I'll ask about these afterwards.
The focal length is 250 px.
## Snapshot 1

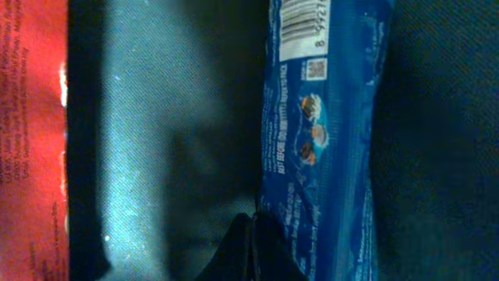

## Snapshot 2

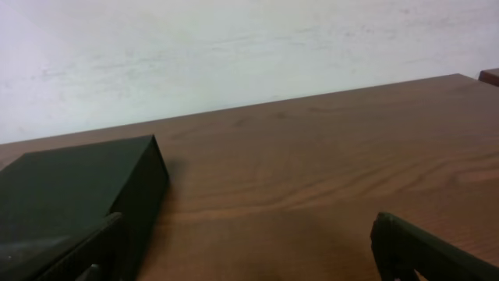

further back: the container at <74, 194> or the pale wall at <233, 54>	The pale wall.
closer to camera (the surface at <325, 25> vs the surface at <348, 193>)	The surface at <348, 193>.
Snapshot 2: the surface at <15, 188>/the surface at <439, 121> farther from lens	The surface at <439, 121>.
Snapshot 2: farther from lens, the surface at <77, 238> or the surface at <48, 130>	The surface at <48, 130>.
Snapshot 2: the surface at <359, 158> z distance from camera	39.3 cm.
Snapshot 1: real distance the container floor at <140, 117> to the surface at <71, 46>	3.3 cm.
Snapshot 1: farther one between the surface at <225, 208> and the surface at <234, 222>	The surface at <225, 208>.
